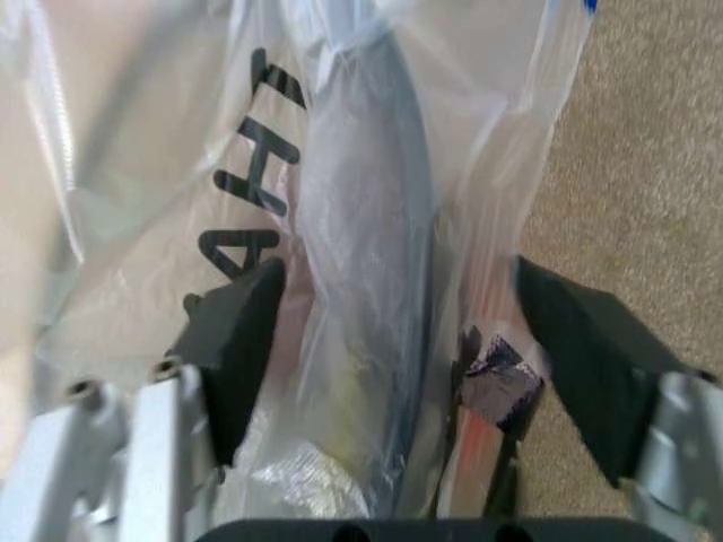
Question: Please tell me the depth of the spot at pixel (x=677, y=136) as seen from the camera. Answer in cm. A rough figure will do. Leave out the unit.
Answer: 29

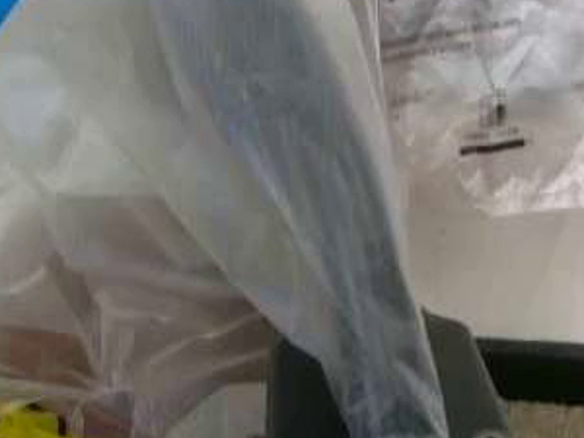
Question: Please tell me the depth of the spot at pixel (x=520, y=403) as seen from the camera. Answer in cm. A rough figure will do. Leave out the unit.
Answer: 51

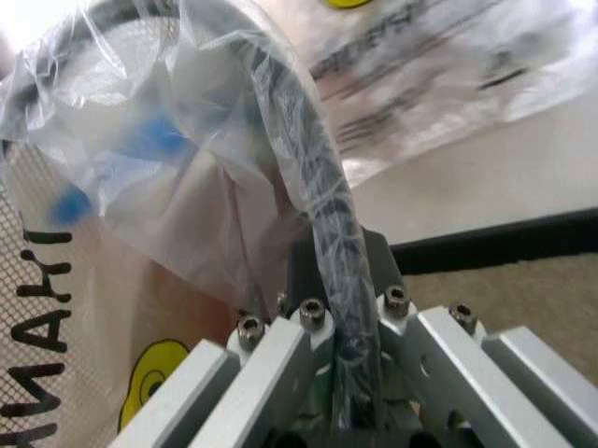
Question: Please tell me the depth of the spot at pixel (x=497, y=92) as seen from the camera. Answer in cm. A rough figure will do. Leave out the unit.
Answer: 28

